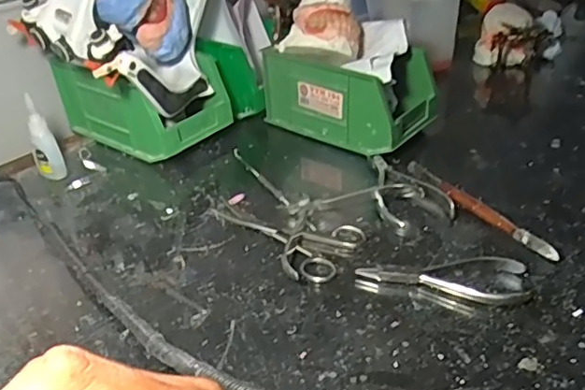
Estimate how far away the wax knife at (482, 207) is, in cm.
51.8
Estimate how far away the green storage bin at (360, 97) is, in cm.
64.1
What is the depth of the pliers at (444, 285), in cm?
44.6
